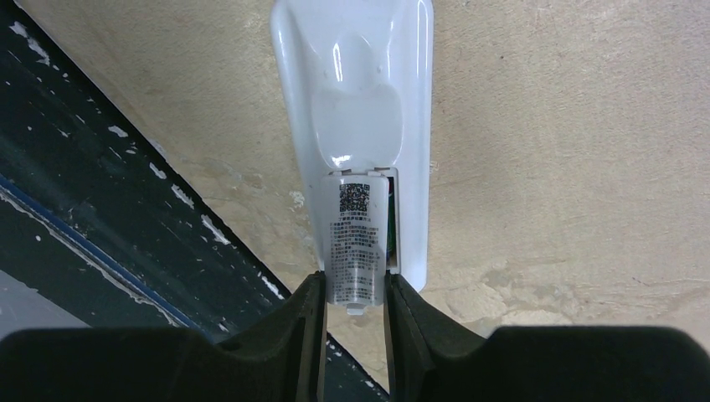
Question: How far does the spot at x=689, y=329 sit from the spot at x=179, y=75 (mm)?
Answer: I get 303 mm.

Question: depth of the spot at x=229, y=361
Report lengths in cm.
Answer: About 4.2 cm from the camera.

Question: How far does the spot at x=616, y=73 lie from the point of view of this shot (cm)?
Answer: 12.7 cm, roughly.

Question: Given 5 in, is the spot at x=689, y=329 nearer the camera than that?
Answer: No

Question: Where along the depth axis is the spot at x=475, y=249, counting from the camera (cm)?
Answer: Roughly 17.9 cm from the viewpoint.

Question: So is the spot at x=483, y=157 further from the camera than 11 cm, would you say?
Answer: Yes

